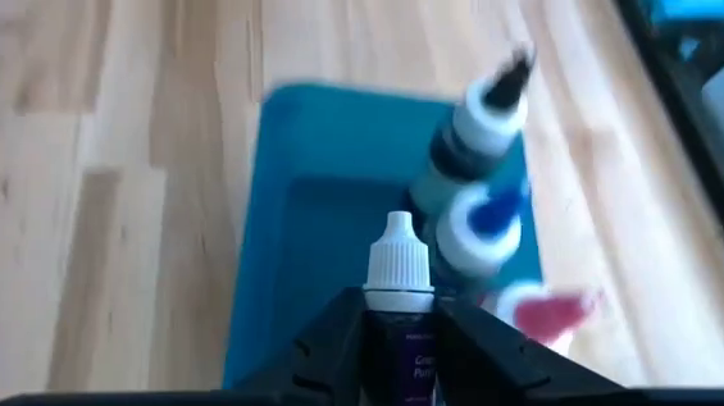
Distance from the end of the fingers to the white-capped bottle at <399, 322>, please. 0.019 m.
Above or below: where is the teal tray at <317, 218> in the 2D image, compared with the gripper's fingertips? Above.
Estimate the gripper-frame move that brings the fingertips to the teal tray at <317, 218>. Left by 0.036 m; down by 0.021 m; forward by 0.130 m.
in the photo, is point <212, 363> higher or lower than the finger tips Lower.
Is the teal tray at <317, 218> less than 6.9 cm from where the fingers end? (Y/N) N.
